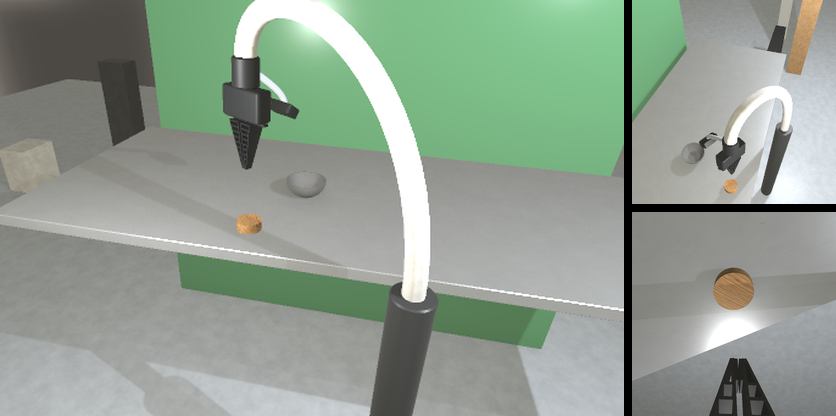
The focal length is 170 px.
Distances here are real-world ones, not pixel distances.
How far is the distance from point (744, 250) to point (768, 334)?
1244 mm

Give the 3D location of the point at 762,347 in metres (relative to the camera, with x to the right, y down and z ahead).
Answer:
(0.241, 0.291, 1.510)

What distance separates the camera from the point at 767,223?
226 millimetres

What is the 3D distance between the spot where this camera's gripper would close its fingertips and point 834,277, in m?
0.21

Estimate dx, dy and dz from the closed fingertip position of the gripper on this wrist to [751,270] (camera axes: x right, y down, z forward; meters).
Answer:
(0.023, -0.106, 0.116)

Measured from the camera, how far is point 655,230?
0.742 feet

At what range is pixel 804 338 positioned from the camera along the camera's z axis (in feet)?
4.79

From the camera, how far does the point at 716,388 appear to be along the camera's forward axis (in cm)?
181.0

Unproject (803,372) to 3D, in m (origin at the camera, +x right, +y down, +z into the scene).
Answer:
(0.650, 0.552, 1.682)

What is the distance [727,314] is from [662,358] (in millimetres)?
176

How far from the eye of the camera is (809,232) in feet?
0.77

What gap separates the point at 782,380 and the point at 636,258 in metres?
1.78

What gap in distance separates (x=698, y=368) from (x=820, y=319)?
1.14 meters

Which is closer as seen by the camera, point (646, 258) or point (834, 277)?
point (646, 258)

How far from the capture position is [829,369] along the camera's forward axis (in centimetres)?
166.5

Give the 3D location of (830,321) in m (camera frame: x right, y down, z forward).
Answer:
(0.735, 0.057, 1.371)

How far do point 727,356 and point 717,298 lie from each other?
4.498 feet

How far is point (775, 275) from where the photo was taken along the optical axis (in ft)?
0.87

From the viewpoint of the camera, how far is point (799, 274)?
0.26 meters

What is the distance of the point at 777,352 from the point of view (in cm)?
154.1

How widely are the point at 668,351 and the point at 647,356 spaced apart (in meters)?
0.05

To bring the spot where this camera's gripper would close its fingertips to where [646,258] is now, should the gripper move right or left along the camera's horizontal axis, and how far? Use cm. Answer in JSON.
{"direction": "left", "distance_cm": 13.0}
